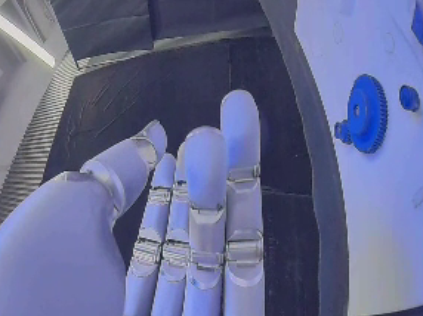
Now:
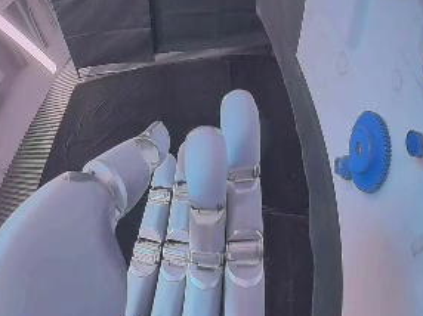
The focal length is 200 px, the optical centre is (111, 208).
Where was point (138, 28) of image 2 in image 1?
[136, 16]
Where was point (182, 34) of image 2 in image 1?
[180, 20]
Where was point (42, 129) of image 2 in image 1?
[43, 123]
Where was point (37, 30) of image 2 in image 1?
[34, 25]
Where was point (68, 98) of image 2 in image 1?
[68, 90]
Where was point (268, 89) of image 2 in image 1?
[268, 70]
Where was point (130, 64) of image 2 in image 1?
[129, 52]
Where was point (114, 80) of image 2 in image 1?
[114, 69]
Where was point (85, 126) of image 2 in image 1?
[86, 116]
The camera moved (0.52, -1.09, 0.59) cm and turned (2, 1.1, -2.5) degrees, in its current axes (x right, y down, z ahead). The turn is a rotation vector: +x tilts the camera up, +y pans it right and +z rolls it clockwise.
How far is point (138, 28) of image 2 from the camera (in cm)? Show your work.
In image 1: (136, 16)
Lens distortion: too large to triangulate
Depth ≈ 101.1 cm
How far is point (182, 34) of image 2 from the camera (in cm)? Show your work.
In image 1: (180, 20)
Lens distortion: too large to triangulate
Depth ≈ 96.4 cm
